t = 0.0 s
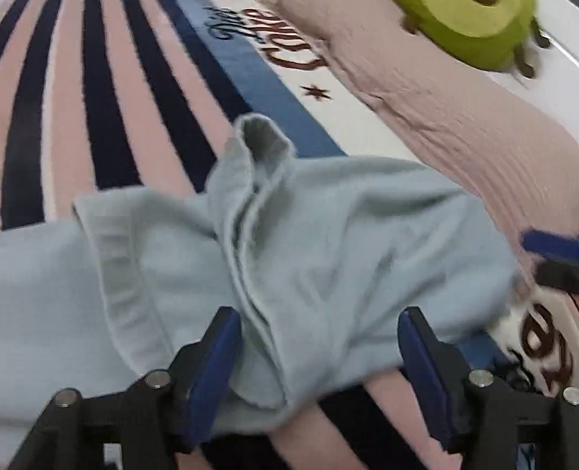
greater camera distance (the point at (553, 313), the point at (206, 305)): the point at (553, 313)
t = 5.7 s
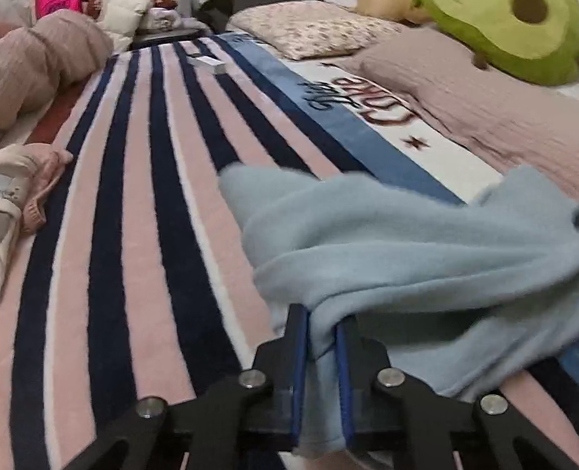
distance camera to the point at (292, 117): 47.4 centimeters
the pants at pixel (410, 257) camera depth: 13.4 centimeters
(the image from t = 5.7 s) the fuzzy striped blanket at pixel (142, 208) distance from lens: 31.1 centimeters
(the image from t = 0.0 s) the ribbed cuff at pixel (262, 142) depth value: 18.6 centimeters
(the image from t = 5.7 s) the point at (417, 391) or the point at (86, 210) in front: the point at (417, 391)
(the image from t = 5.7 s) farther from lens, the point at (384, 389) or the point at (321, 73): the point at (321, 73)
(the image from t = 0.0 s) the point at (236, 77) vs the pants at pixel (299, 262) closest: the pants at pixel (299, 262)
